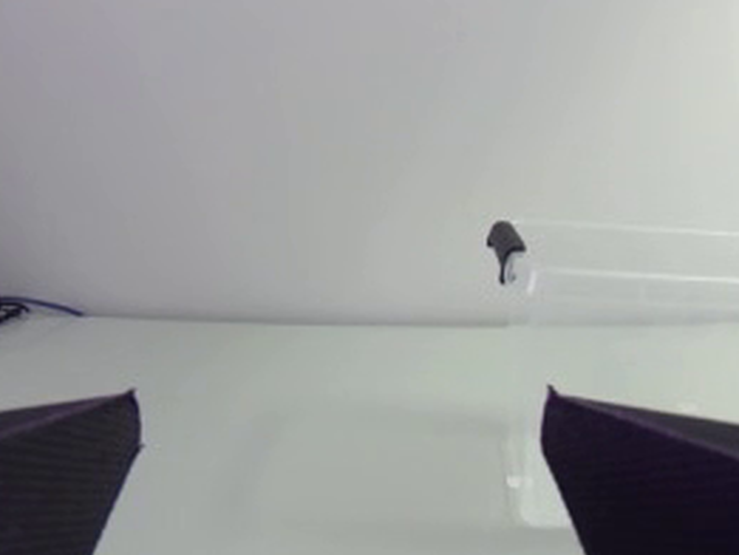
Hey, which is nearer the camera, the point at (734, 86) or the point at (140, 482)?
the point at (140, 482)

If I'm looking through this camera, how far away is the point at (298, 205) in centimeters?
77.1 cm

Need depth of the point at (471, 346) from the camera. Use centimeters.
73.9 cm

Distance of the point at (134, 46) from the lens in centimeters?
70.5 cm

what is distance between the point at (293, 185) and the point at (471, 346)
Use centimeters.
28.6 cm

